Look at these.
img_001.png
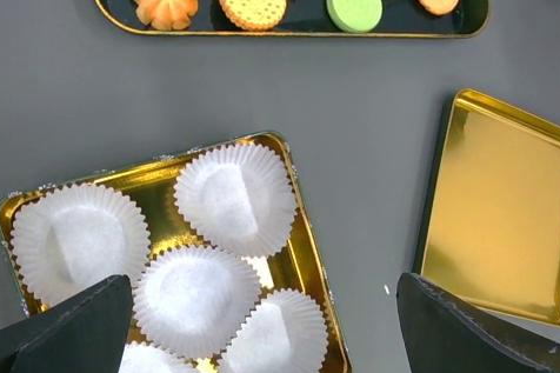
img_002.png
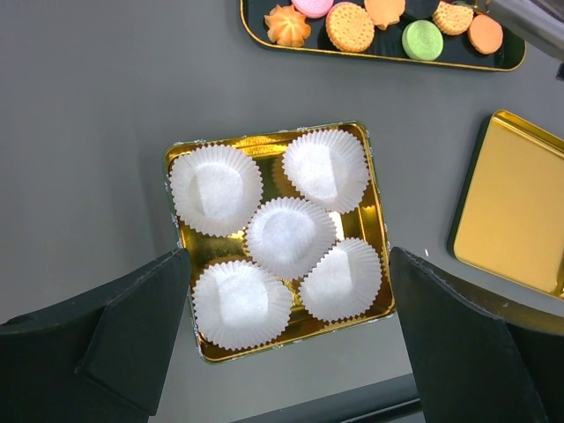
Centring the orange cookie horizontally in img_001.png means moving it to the right.
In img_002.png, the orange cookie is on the right.
